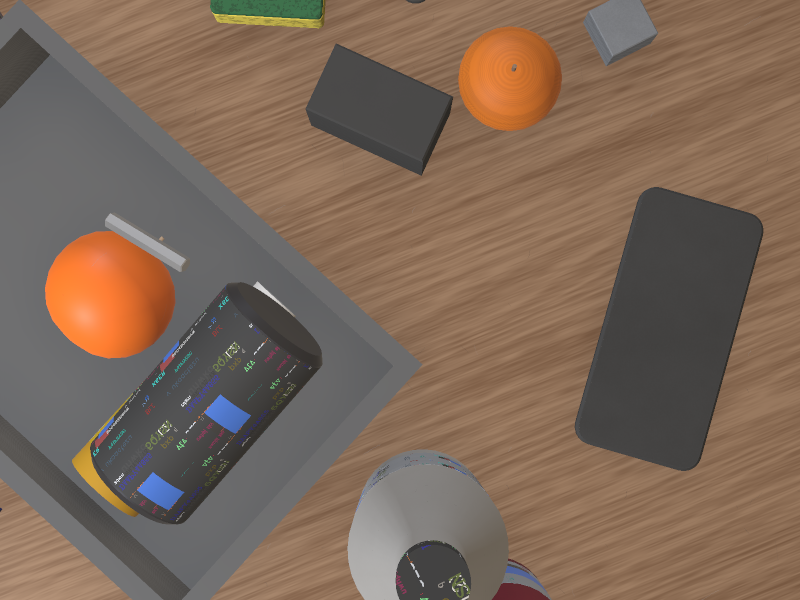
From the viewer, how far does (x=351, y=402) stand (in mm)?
912

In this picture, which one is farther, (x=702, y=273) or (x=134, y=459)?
(x=702, y=273)

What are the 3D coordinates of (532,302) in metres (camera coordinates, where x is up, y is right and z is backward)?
(-0.001, 0.079, -0.918)

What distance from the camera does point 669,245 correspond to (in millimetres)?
911

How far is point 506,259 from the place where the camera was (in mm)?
919

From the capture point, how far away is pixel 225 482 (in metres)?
0.910

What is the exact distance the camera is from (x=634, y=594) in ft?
2.984

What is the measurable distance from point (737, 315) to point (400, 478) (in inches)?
11.10

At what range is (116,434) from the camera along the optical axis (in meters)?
0.806

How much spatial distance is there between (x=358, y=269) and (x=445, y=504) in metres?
0.252

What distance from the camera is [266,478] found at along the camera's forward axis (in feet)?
2.985

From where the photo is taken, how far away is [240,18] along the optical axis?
90.9 cm

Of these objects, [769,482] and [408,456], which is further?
[769,482]

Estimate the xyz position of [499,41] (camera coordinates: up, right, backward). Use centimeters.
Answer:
(14.7, 5.6, -87.4)

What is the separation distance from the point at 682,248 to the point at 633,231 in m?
0.031

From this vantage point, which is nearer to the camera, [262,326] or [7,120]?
[262,326]

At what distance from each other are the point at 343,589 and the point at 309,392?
0.387ft
